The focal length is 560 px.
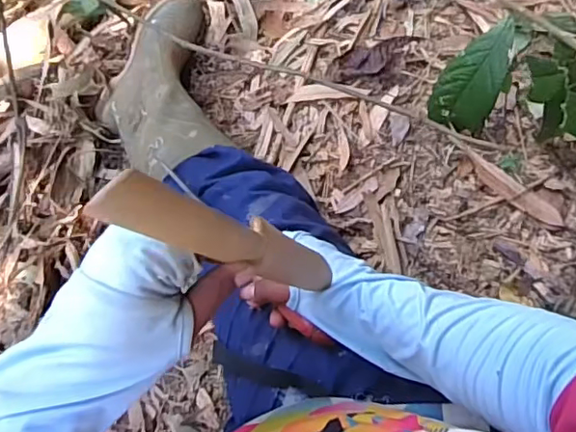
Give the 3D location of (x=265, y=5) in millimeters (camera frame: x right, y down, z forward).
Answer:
(-40, -380, 1004)

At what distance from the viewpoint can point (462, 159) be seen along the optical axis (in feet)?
2.623

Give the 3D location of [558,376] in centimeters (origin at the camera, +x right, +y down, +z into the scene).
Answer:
(18.9, 11.2, 38.9)

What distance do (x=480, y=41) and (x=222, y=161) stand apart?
370mm

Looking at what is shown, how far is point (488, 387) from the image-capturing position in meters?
0.427

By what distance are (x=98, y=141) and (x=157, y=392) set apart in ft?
1.464

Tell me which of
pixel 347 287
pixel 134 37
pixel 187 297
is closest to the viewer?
pixel 187 297

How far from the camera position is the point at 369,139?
0.855 meters

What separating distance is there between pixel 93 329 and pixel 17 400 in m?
0.057

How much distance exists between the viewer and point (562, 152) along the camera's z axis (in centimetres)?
77.6

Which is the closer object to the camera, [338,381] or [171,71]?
[338,381]

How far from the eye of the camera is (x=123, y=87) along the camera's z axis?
37.94 inches

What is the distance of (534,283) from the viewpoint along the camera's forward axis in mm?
693

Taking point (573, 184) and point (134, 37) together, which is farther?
point (134, 37)

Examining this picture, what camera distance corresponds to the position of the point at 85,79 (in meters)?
0.948

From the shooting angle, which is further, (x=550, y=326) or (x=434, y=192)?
(x=434, y=192)

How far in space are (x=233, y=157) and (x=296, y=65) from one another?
0.294m

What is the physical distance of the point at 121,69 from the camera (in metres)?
1.010

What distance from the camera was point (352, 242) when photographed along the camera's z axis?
78.4 cm

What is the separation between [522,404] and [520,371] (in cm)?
2.4

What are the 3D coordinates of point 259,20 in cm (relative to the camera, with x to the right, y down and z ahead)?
(-5.2, -35.3, 100.6)

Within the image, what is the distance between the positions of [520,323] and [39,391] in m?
0.337

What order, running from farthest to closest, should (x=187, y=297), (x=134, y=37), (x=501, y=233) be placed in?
(x=134, y=37) > (x=501, y=233) > (x=187, y=297)
